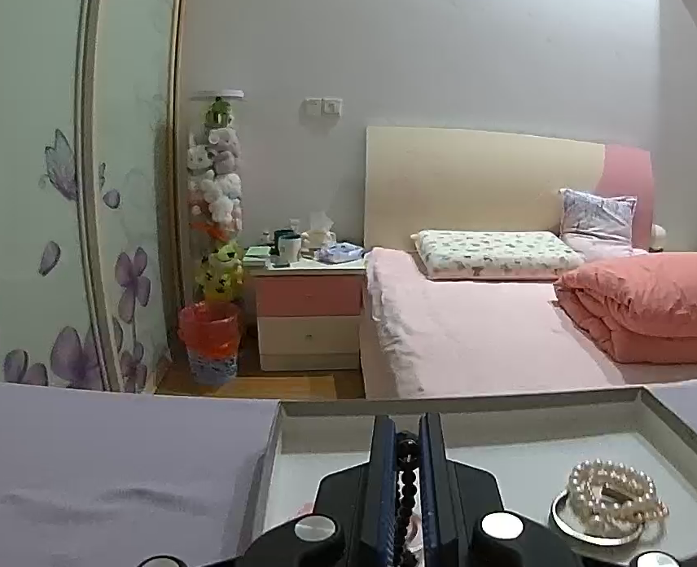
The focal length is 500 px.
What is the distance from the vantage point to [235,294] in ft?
7.035

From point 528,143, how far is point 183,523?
2.249m

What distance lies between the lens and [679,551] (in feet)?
0.777

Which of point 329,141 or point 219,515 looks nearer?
point 219,515

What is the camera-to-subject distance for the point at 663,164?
2.249m

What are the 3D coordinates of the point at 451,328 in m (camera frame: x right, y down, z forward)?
(0.295, 0.130, 1.423)

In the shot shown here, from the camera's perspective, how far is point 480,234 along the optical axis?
216.3cm

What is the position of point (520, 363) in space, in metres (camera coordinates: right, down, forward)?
(0.435, 0.203, 1.214)

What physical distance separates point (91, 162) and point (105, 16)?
0.482 m

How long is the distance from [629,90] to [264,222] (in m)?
1.952

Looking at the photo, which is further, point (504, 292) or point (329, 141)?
point (329, 141)

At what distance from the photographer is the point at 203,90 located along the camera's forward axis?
83.30 inches

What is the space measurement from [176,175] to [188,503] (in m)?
2.034

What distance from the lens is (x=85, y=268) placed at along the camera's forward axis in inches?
56.06

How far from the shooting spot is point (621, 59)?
2112 millimetres

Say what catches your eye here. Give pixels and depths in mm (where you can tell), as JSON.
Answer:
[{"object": "lilac cloth", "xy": [26, 507], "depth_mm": 283}, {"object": "white pearl bracelet", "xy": [618, 493]}, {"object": "black bead strand", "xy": [406, 507]}, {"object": "nightstand", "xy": [307, 311], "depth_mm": 2047}, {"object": "pink bed", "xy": [490, 336], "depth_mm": 1378}]

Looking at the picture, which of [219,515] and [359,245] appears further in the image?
[359,245]

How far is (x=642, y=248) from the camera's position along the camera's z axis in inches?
87.90
